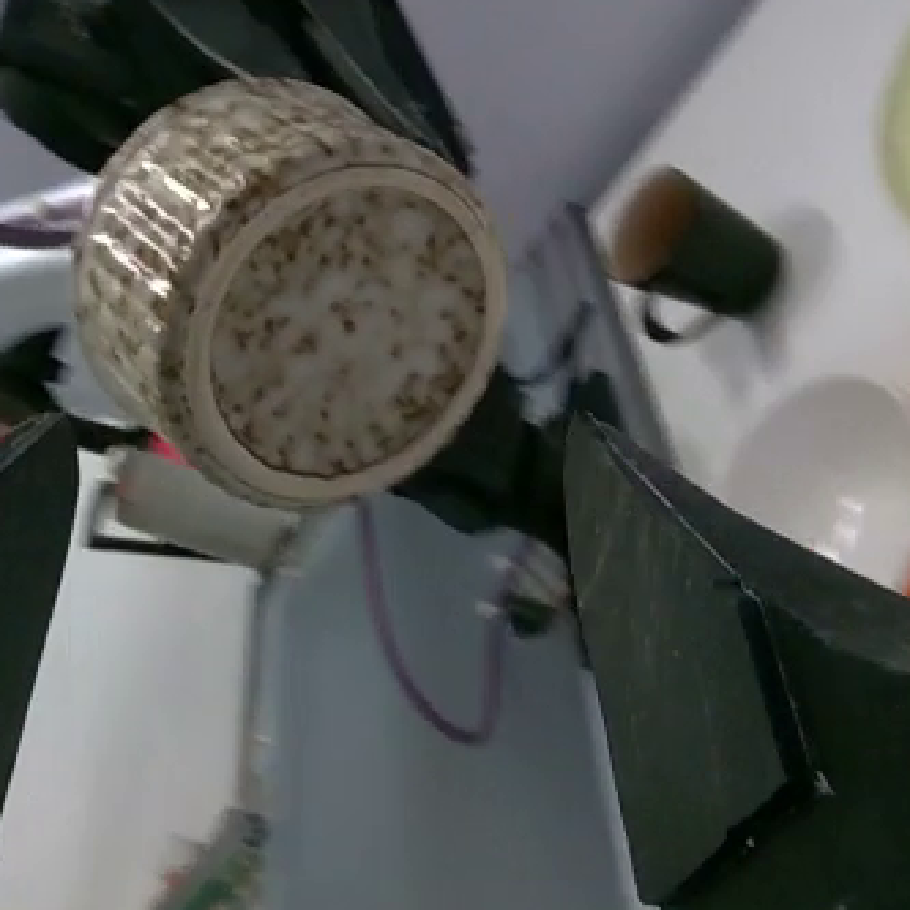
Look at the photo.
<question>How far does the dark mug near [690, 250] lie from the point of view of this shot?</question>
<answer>56.0 cm</answer>
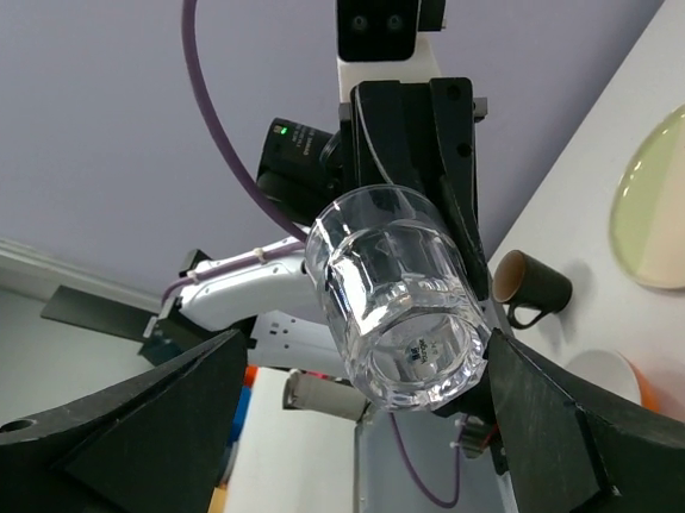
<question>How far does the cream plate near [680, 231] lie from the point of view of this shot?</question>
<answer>44.3 cm</answer>
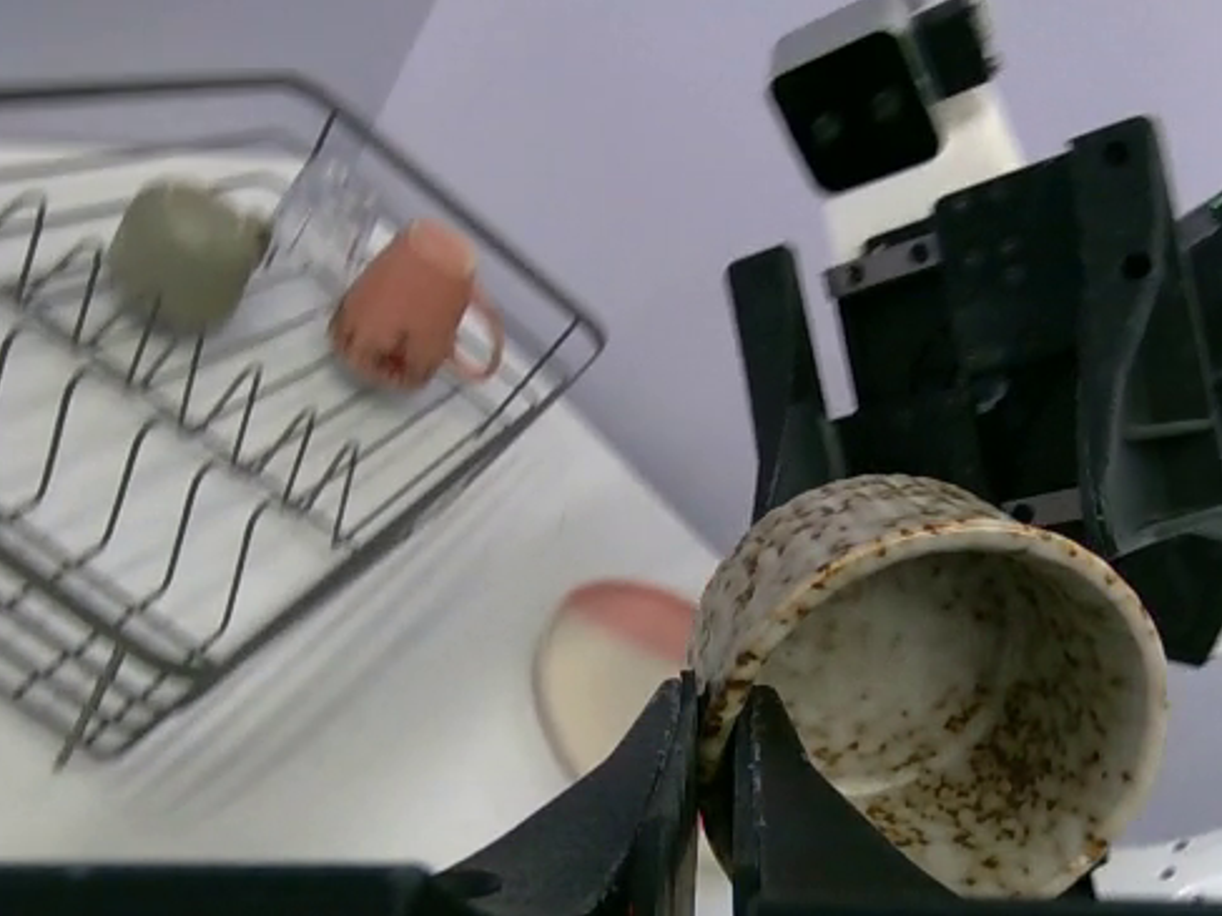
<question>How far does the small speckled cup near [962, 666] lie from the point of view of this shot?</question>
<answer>17.5 cm</answer>
